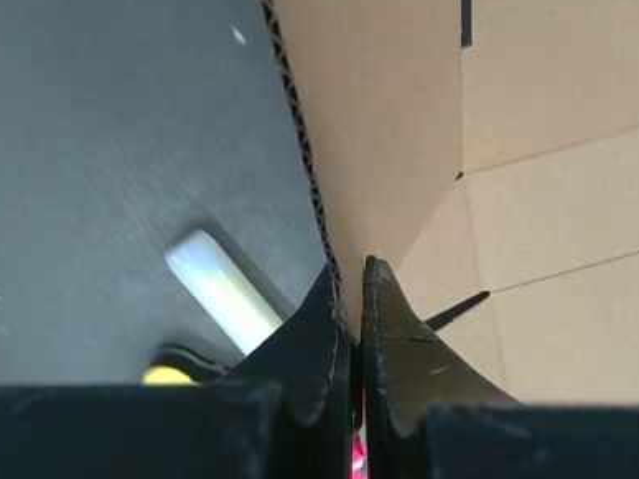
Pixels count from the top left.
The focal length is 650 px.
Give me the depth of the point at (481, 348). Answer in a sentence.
Relative to the camera, the point at (481, 348) sits at a depth of 290 millimeters.
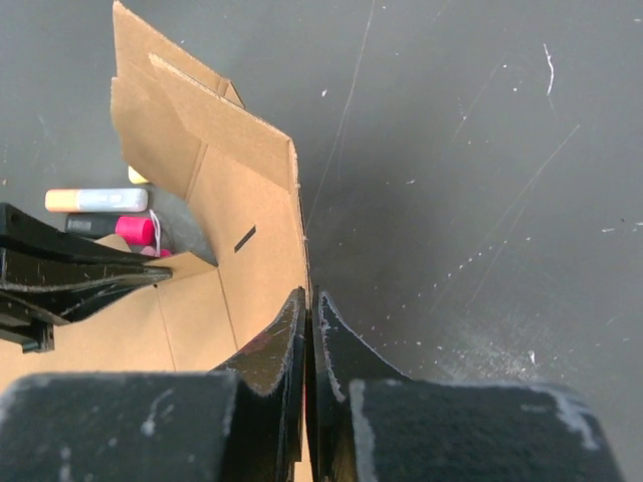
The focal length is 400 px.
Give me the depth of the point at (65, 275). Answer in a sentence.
Relative to the camera, the point at (65, 275) sits at a depth of 244 millimeters.
